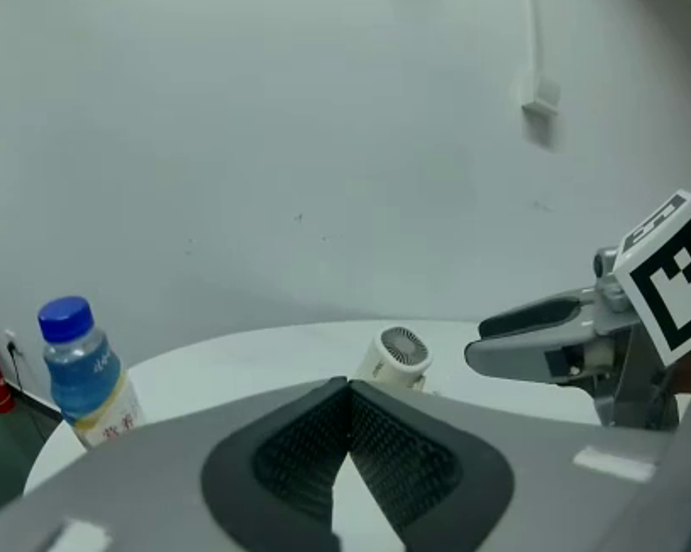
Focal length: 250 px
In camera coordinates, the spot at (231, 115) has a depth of 44.1 cm.
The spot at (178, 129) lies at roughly 43.7 cm from the camera.
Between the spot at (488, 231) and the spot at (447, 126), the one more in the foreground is the spot at (447, 126).
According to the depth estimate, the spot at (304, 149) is 47.7 cm from the camera.
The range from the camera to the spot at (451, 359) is 49.6 cm.
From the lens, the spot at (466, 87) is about 45.0 cm away.
